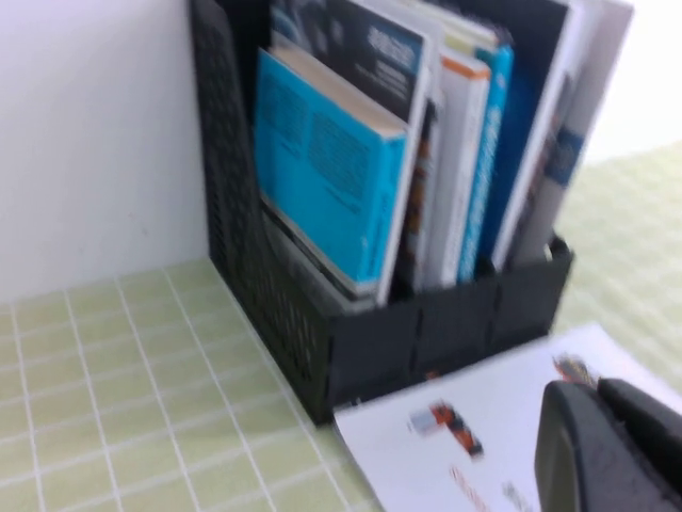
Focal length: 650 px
**The book seen at <470, 427> and the spot at <231, 318>: which of them is farther from the lens?**
The spot at <231, 318>.

**From the camera, how far is the holder seen at <426, 340>? I need it in cm.**
Roughly 53.6 cm.

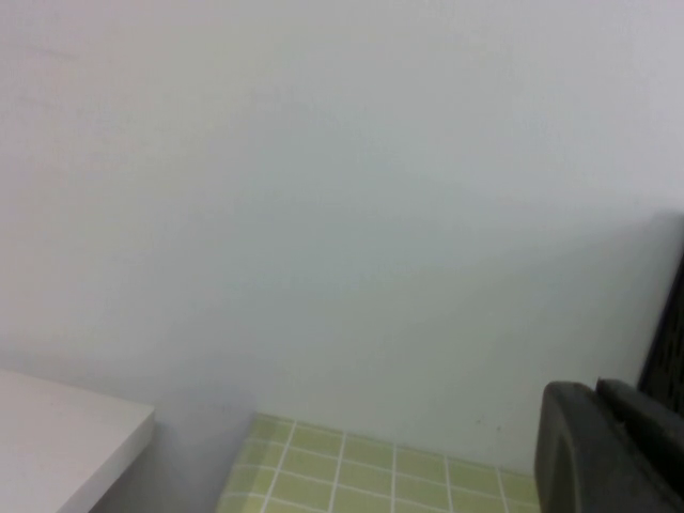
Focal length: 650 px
**From the camera, how far is the white ledge seen at <65, 438>? I need it in cm.**
Roughly 55.4 cm.

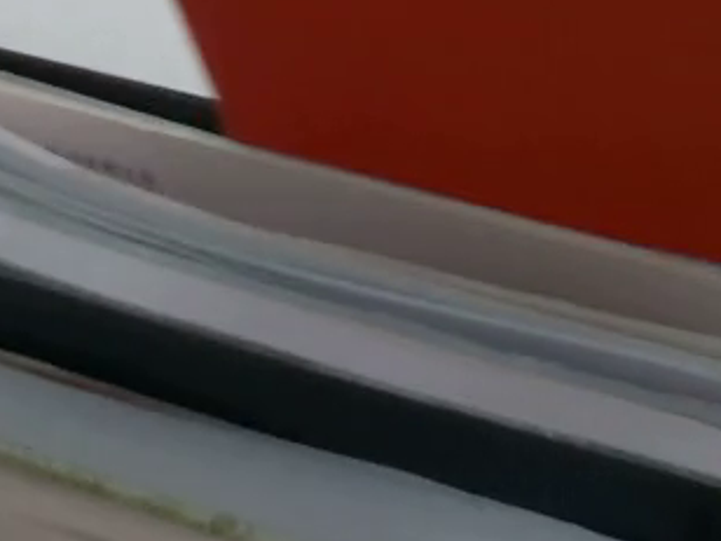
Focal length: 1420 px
**From the camera, how far is the spot at <216, 188>? I need it in cm.**
Roughly 29.6 cm.

